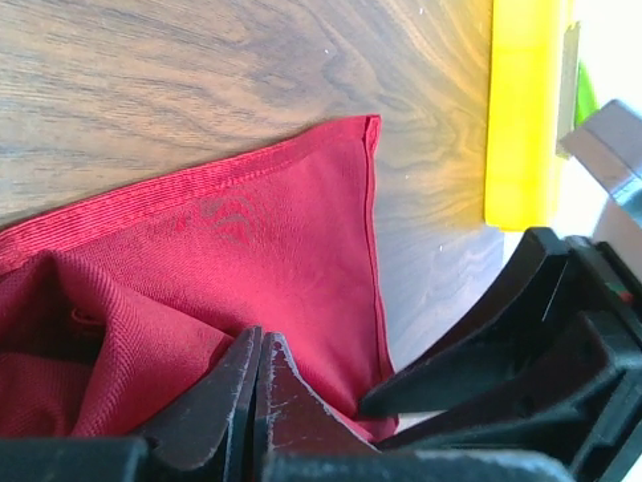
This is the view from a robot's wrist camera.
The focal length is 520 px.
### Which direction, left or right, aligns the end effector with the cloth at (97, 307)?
Left, judging by the image.

